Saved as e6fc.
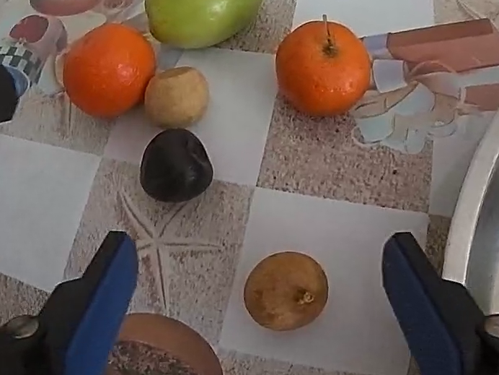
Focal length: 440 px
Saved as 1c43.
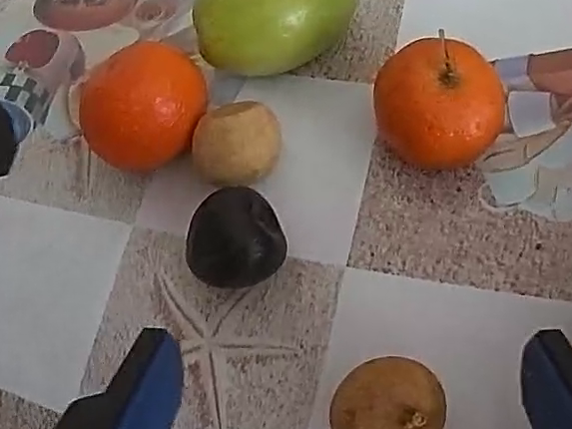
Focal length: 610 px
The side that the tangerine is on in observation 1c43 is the left.
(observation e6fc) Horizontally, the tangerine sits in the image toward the left.
